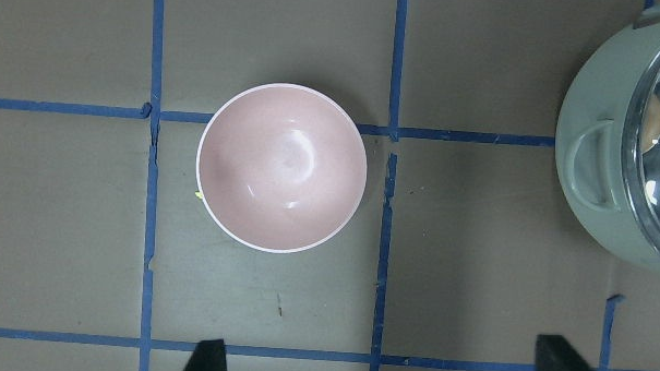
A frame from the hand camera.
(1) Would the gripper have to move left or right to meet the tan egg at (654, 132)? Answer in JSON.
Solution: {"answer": "right"}
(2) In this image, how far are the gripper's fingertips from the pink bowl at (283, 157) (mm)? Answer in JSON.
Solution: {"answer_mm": 356}
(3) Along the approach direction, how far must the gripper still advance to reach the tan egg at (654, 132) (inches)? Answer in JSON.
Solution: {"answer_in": 11.6}
